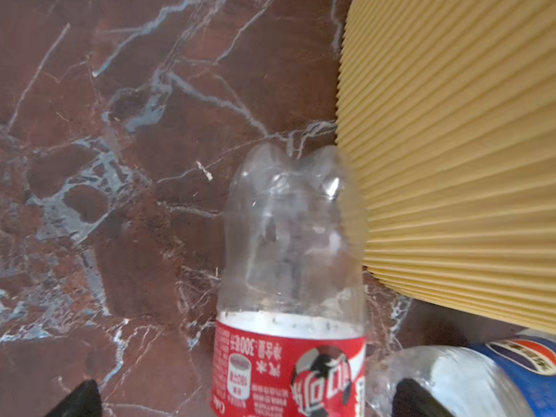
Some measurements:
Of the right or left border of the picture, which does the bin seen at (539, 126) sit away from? left
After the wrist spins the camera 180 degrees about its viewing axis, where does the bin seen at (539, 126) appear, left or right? left
